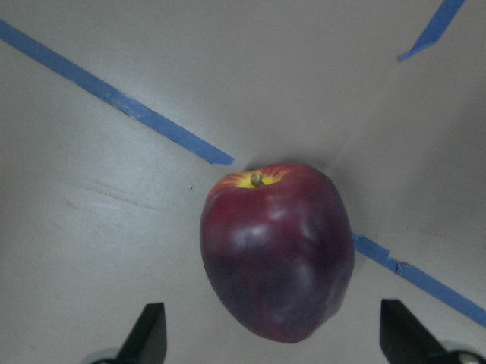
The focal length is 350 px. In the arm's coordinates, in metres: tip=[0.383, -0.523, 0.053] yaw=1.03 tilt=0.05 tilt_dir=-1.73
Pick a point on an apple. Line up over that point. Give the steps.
Apple: pixel (277, 246)
Where the gripper would land: (270, 308)
Offset right in the image ≈ 0.004 m
Offset up in the image ≈ 0.030 m
Image right, in the arm's axes = (cos(yaw), sin(yaw)) = (cos(1.03), sin(1.03)) = (0.515, 0.857)
Image up, in the arm's axes = (-sin(yaw), cos(yaw)) = (-0.857, 0.515)
Move = offset right × image right + offset up × image up = 0.004 × (0.515, 0.857) + 0.030 × (-0.857, 0.515) = (-0.024, 0.019) m
New position = tip + move = (0.383, -0.523) + (-0.024, 0.019) = (0.359, -0.504) m
Distance to move = √((-0.024)² + 0.019²) = 0.031 m
Lined up before moving (within 0.02 m)? 0.031 ≥ 0.02, so no
